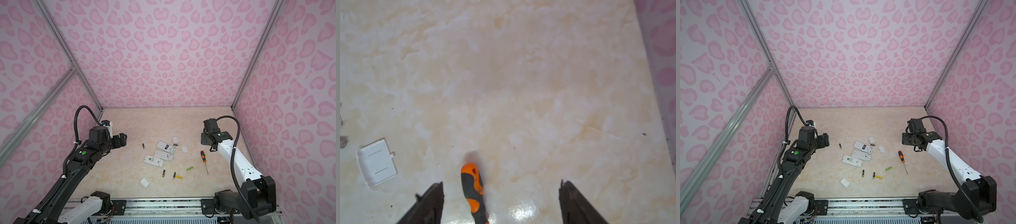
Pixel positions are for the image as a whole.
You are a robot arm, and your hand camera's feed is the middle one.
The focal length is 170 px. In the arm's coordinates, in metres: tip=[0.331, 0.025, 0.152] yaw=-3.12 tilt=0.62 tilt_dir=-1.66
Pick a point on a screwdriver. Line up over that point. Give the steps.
Screwdriver: pixel (473, 195)
Going straight down, the gripper lands at: (489, 150)
Offset right in the picture ≈ -0.020 m
Offset up in the picture ≈ -0.048 m
Picture right, in the arm's axes = (cos(yaw), sin(yaw)) = (cos(-3.12), sin(-3.12)) = (-1.000, -0.022)
Picture up, in the arm's axes = (-sin(yaw), cos(yaw)) = (0.022, -1.000)
Move = offset right · picture right + offset up · picture up = -0.020 · (-1.000, -0.022) + (-0.048) · (0.022, -1.000) = (0.019, 0.048) m
Target = tip + move = (0.331, 0.025) + (0.019, 0.048) = (0.350, 0.073) m
Distance to move = √(0.019² + 0.048²) = 0.052 m
Lined up to begin with (within 0.02 m)? 0.052 ≥ 0.02, so no
